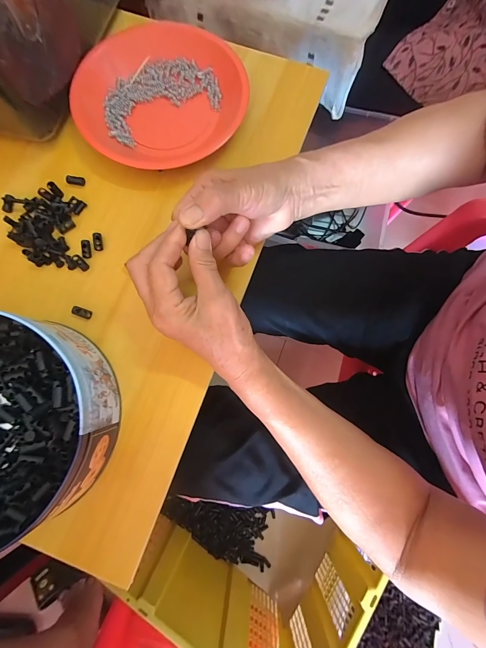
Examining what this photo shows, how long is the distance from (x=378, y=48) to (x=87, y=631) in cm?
124.5

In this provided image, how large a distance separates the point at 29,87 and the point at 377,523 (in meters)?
0.509

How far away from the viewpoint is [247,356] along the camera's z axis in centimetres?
24.7

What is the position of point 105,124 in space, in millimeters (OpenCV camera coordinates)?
(-160, -232, 338)

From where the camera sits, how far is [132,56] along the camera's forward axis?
35.6 cm

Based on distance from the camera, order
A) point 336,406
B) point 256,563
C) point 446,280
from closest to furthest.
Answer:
1. point 446,280
2. point 336,406
3. point 256,563

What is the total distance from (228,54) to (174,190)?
0.572ft

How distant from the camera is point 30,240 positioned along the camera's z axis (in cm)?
30.3

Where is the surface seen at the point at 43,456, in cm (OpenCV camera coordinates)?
(-17.7, 11.7, 25.7)

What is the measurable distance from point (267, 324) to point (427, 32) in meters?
0.597

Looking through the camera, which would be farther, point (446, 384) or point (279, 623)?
point (279, 623)

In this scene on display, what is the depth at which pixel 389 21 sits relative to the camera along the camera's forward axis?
0.569 metres

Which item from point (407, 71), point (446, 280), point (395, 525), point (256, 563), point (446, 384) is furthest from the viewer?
point (256, 563)

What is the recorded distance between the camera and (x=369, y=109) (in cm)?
55.7

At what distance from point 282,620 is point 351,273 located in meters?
0.776

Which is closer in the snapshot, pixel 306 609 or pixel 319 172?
pixel 319 172

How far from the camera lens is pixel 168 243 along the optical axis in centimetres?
22.6

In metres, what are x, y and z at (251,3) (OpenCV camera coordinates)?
(0.013, -0.470, 0.426)

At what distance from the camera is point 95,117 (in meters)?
0.329

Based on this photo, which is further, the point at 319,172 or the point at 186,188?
the point at 186,188

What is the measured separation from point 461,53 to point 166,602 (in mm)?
1078

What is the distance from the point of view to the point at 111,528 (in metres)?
0.268

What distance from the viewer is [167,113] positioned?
350mm
